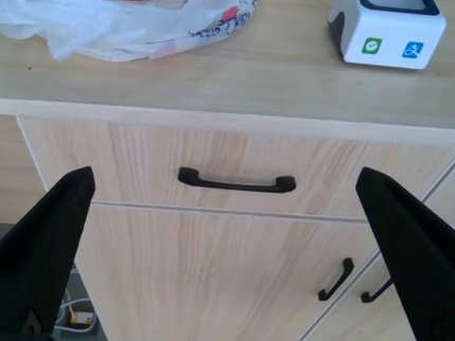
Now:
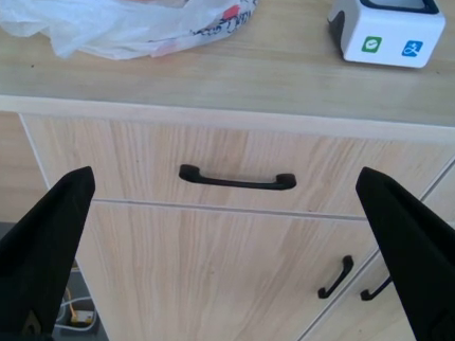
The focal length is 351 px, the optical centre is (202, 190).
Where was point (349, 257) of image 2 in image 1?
[350, 260]
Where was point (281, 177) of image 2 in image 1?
[281, 179]
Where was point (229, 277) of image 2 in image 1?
[228, 280]
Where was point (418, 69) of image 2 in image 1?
[419, 71]
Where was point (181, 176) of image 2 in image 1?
[180, 179]
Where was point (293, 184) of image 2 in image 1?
[293, 187]
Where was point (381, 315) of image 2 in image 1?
[381, 316]
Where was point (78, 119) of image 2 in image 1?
[76, 122]
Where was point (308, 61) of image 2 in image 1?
[308, 63]
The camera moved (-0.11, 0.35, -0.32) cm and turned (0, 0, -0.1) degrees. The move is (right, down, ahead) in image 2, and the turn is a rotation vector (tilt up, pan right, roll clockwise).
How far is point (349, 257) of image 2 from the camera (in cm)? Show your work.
Same point in image 1: (350, 260)
Lens distortion: small
With the camera's turn undone = (350, 260) rotated by (0, 0, 0.1) degrees = (350, 260)
Parallax in y = 260 - 257 = 3 px, too small to triangulate
Depth by eye ~ 53.3 cm
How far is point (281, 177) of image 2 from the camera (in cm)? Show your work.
Same point in image 1: (281, 179)
Lens distortion: small
With the camera's turn undone = (281, 179) rotated by (0, 0, 0.1) degrees = (281, 179)
Parallax in y = 179 - 177 = 2 px, too small to triangulate
Depth by eye ~ 40.2 cm
